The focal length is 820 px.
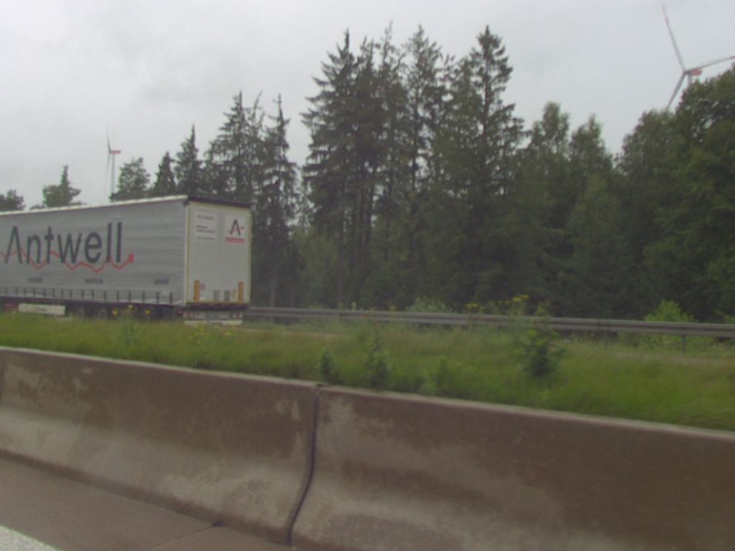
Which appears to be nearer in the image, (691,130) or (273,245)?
(273,245)

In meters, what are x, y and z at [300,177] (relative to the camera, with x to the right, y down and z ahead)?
(-1.92, -2.67, 22.96)

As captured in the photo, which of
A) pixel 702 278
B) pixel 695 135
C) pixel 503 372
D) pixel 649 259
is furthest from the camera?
pixel 649 259

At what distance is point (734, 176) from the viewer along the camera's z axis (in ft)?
161

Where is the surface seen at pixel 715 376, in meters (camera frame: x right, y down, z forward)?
(1.72, 0.48, 4.21)

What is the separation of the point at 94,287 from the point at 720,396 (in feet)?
80.4

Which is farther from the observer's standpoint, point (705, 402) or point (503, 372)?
point (503, 372)

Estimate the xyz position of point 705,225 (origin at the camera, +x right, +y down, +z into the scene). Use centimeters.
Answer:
(2025, -297, 5088)

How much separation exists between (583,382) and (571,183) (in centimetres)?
6544

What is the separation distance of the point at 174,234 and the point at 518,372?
20315mm

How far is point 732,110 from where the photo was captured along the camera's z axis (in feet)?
172

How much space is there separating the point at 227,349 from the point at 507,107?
122 ft

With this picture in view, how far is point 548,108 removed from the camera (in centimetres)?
7292

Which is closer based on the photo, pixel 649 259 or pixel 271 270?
pixel 271 270

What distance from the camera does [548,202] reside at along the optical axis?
190 ft

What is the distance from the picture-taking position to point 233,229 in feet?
73.4

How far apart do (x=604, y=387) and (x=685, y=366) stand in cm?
83

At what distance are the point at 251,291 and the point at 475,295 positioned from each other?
108ft

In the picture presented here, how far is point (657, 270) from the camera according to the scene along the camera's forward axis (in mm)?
52130

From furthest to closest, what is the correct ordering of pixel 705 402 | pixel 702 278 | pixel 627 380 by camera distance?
pixel 702 278
pixel 627 380
pixel 705 402

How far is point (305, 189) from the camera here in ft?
78.2

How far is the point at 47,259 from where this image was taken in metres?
27.7

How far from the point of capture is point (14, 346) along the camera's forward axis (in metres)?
7.21
